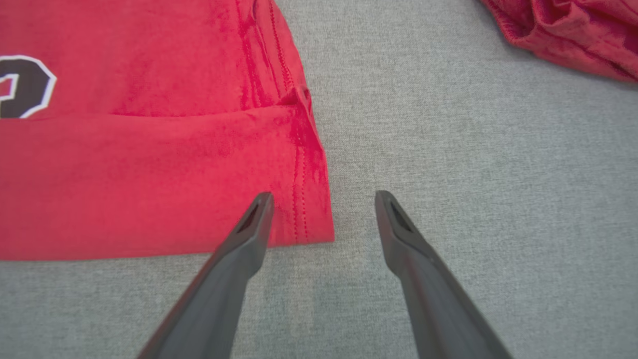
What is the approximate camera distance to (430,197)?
146 millimetres

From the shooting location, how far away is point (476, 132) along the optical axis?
15.7cm

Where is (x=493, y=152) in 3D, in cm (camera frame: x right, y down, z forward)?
(10.5, -1.6, 15.5)

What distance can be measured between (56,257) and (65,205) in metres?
0.028

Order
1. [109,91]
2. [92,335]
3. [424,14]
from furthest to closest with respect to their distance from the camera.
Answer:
[424,14] → [109,91] → [92,335]

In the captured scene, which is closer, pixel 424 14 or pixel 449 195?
pixel 449 195

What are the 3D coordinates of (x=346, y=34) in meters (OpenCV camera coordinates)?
(0.019, -0.098, 0.171)

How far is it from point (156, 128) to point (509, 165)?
0.678ft

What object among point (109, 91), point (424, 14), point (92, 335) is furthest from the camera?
point (424, 14)

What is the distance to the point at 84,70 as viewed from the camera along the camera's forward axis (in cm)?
15.0

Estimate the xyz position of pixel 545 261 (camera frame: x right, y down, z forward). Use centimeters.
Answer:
(12.9, 4.7, 14.4)

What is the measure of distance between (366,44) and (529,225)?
14.9 cm

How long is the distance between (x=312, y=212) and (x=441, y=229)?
72 mm

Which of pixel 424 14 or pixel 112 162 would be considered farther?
pixel 424 14

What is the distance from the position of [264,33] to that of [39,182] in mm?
155

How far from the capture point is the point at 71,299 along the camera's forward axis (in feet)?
0.416

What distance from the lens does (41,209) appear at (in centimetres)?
12.9

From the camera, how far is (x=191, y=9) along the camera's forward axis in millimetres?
164

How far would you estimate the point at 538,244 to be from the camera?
145 millimetres

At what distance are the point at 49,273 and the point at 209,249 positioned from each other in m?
0.090

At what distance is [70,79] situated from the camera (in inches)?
5.82

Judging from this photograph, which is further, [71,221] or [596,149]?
[596,149]

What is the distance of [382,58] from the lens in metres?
0.167
